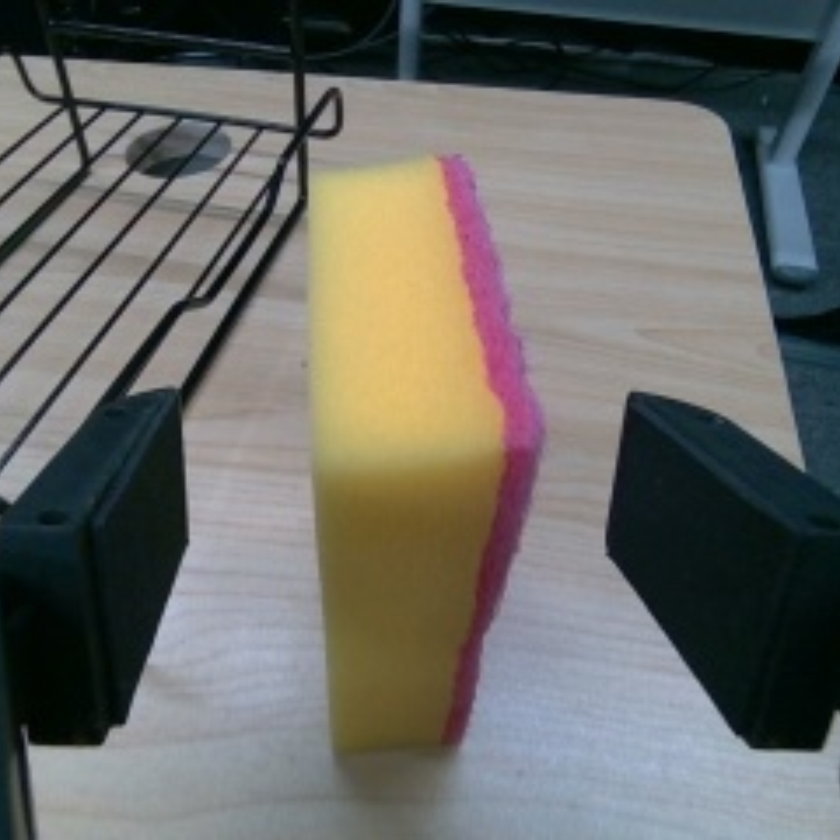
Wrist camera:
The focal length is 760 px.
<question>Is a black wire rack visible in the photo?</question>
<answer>Yes, a black wire rack is visible.</answer>
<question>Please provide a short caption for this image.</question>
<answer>Sponge standing between black gripper fingers</answer>
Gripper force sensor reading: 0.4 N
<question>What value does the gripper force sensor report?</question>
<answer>The gripper force sensor reports 0.4 N.</answer>
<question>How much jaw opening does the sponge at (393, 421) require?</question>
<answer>2.9 centimeters.</answer>
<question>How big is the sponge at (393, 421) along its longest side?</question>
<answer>12.4 centimeters.</answer>
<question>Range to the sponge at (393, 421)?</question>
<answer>9.8 centimeters.</answer>
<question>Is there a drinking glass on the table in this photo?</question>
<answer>No, there is no drinking glass on the table.</answer>
